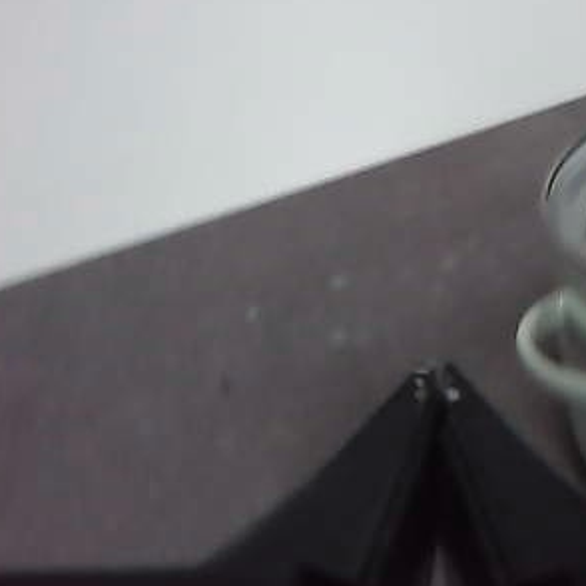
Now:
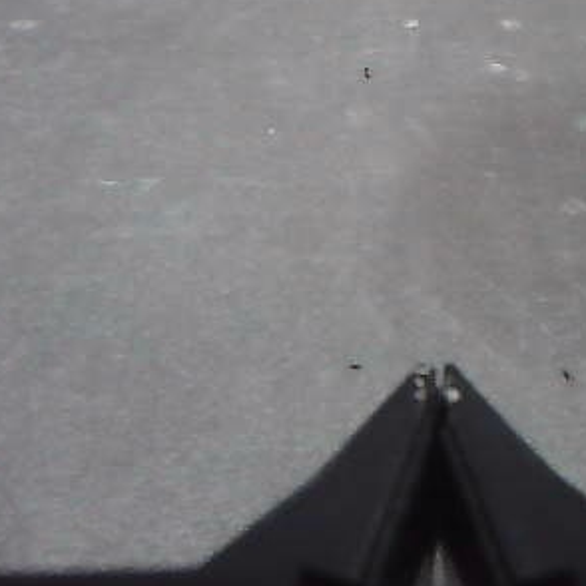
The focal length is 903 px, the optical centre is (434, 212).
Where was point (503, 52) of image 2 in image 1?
[340, 317]
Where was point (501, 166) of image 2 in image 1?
hidden
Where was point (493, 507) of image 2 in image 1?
on the gripper
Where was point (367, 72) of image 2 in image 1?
[227, 387]
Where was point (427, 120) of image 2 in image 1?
[292, 422]
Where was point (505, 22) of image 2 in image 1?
[334, 281]
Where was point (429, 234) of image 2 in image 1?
hidden
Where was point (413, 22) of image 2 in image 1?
[254, 311]
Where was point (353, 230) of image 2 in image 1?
hidden
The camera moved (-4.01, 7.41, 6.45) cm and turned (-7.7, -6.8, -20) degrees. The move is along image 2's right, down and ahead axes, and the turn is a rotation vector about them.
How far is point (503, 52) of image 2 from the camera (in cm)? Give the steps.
Same point in image 1: (340, 317)
Lens distortion: small
Corrected for the turn = (340, 317) rotated by (7.7, 6.8, 20) degrees = (437, 178)
Parallax in y = 178 - 52 = 126 px
Pixels from centre = 178 - 212 = -34 px
Depth = (focal length × move down - pixels from centre × move ahead) / parallax = (903 × 7.41 - (-34) × 6.45) / 126 = (6691.23 - (-219.3)) / 126 = 6910.53 / 126 = 54.8 cm
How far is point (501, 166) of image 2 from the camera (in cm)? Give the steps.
Same point in image 1: hidden, so can't triangulate
Depth by eye ≈ 43.1 cm
